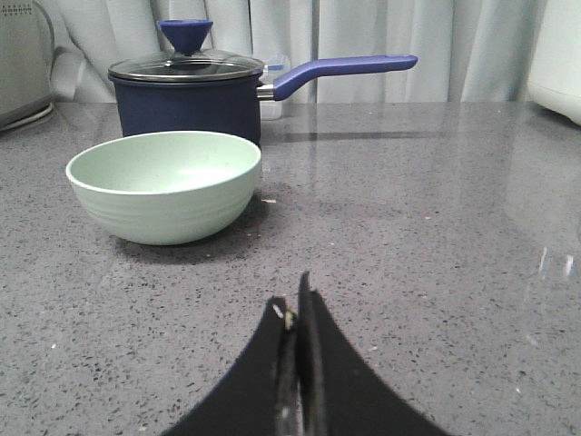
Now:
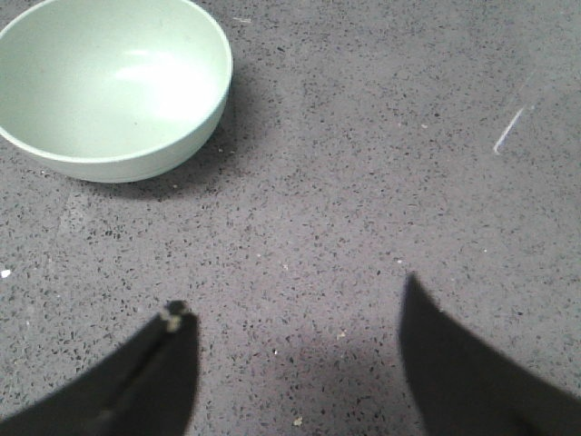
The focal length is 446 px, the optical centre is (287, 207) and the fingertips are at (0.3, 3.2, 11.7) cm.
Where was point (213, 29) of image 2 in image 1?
[248, 147]
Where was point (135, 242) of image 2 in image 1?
[168, 289]
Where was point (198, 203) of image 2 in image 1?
[228, 265]
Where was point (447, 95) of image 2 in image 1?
[443, 202]
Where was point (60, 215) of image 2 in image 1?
[103, 275]
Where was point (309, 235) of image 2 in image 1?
[332, 281]
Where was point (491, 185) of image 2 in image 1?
[500, 248]
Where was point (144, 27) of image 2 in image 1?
[194, 161]
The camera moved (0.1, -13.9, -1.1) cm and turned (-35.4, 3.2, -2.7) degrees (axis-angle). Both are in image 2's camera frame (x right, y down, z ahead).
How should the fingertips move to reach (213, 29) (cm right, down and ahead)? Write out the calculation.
Match in image 1: (248, 147)
Lens distortion: small
Corrected for the turn = (248, 147) rotated by (35.4, -3.2, 2.7) degrees = (215, -216)
Shift in y = -216 − 29 = -245 px
Pixels from centre = -216 − 207 = -423 px
Depth = (focal length × move down − pixels from centre × move ahead) ÷ shift = (446 × (-13.9) − (-423) × (-1.1)) ÷ (-245) = (-6199.4 − 465.3) ÷ (-245) = -6664.7 ÷ (-245) = 27.2 cm
Right of the camera = (x − centre x) × depth ÷ focal length = (213 − 287) × 27.2 ÷ 446 = -4.5 cm
Down from the camera = (y − centre y) × depth ÷ focal length = (29 − 207) × 27.2 ÷ 446 = -10.9 cm
Offset = (right, down, depth) − fingertips = (-4.5, -10.9, 27.2) − (0.3, 3.2, 11.7) = (-4.8, -14.1, 15.5) cm
Between the fingers? no
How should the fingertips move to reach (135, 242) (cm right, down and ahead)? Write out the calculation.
Match in image 1: (168, 289)
Lens distortion: small
Corrected for the turn = (168, 289) rotated by (35.4, -3.2, 2.7) degrees = (131, -9)
Shift in y = -9 − 242 = -251 px
Pixels from centre = -9 − 207 = -216 px
Depth = (focal length × move down − pixels from centre × move ahead) ÷ shift = (446 × (-13.9) − (-216) × (-1.1)) ÷ (-251) = (-6199.4 − 237.6) ÷ (-251) = -6437 ÷ (-251) = 25.6 cm
Right of the camera = (x − centre x) × depth ÷ focal length = (135 − 287) × 25.6 ÷ 446 = -8.7 cm
Down from the camera = (y − centre y) × depth ÷ focal length = (242 − 207) × 25.6 ÷ 446 = 2.0 cm
Offset = (right, down, depth) − fingertips = (-8.7, 2.0, 25.6) − (0.3, 3.2, 11.7) = (-9.0, -1.2, 13.9) cm
Between the fingers? no
